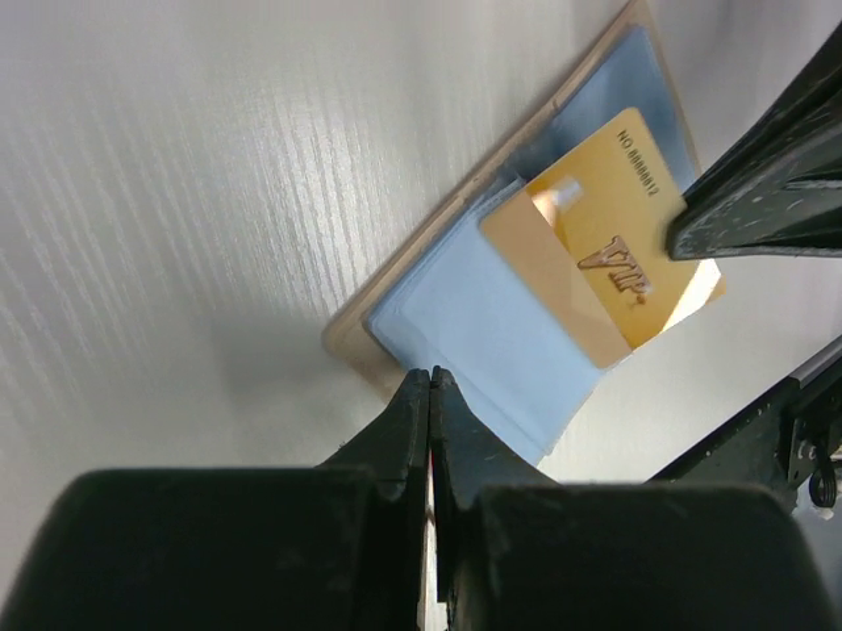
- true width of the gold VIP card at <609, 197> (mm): 39
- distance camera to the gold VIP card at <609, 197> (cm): 15.8
